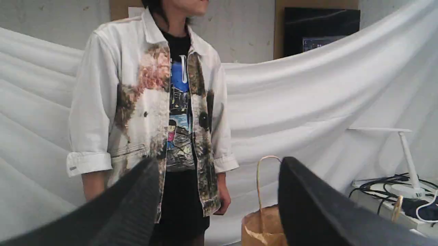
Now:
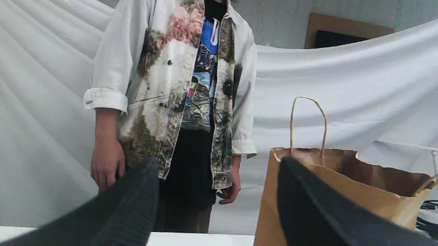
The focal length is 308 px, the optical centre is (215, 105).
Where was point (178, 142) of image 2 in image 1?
[166, 185]
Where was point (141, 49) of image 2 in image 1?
[116, 103]
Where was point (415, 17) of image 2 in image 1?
out of view
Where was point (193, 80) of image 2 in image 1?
[170, 124]
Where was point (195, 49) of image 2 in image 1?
[167, 93]
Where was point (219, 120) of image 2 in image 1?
[200, 153]
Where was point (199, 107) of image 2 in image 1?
[182, 149]
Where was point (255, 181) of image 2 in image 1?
[242, 190]
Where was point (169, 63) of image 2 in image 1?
[145, 114]
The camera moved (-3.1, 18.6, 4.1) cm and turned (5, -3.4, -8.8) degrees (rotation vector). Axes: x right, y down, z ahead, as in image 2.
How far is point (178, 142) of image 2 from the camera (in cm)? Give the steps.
Match in image 1: (166, 185)
Lens distortion: small
Corrected for the turn = (166, 185) rotated by (-5, 3.4, 8.8) degrees = (170, 206)
Shift in y = 206 - 142 = 64 px
Pixels from centre = 206 - 105 = 101 px
Depth = (focal length * move down - pixels from centre * move ahead) / shift = (308 * 18.6 - 101 * 4.1) / 64 = (5728.8 - 414.1) / 64 = 5314.7 / 64 = 83.0 cm
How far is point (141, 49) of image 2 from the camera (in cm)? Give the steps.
Match in image 1: (116, 103)
Lens distortion: small
Corrected for the turn = (116, 103) rotated by (-5, 3.4, 8.8) degrees = (135, 116)
Shift in y = 116 - 49 = 67 px
Pixels from centre = 116 - 105 = 11 px
Depth = (focal length * move down - pixels from centre * move ahead) / shift = (308 * 18.6 - 11 * 4.1) / 67 = (5728.8 - 45.1) / 67 = 5683.7 / 67 = 84.8 cm
